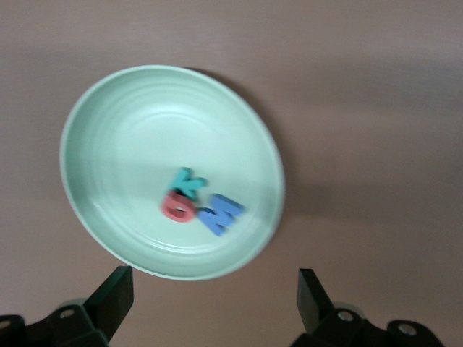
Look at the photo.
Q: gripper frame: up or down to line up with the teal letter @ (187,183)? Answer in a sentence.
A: Shift up.
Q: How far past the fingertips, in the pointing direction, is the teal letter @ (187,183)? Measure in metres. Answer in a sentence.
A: It's 0.096 m.
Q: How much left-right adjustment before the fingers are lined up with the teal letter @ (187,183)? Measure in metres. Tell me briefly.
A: Around 0.032 m to the left.
